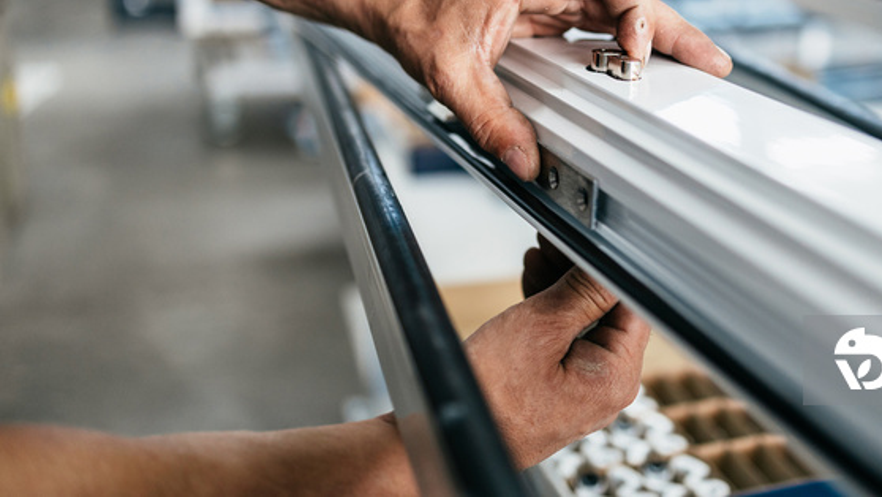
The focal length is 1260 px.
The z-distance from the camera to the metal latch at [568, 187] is 75.3cm.
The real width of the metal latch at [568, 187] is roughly 2.4cm.
